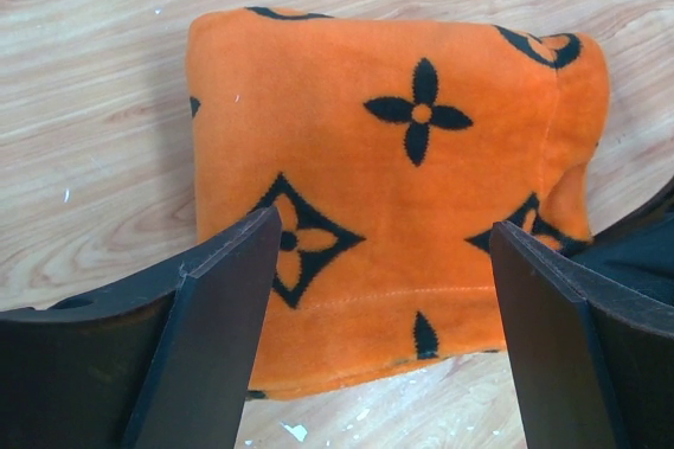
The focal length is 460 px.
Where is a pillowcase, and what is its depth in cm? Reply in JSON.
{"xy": [403, 153], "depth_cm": 24.4}
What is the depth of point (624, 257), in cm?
24.7
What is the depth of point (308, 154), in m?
0.225
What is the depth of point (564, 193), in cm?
28.7
